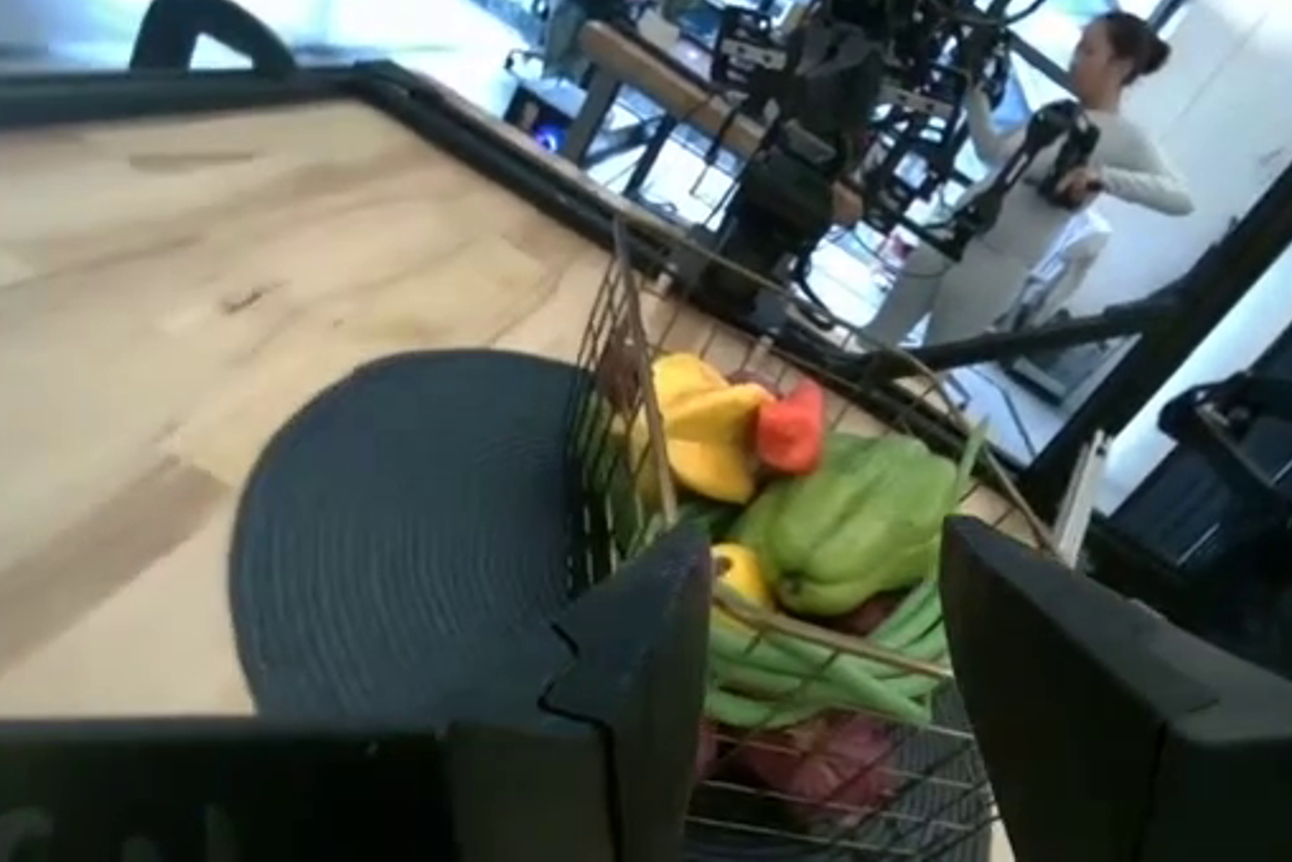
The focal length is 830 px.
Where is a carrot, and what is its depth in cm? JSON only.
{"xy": [787, 415], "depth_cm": 36.5}
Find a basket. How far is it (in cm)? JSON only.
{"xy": [845, 776], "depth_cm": 29.1}
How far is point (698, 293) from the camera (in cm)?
75.9
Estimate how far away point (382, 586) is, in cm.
31.6
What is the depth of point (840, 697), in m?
0.26
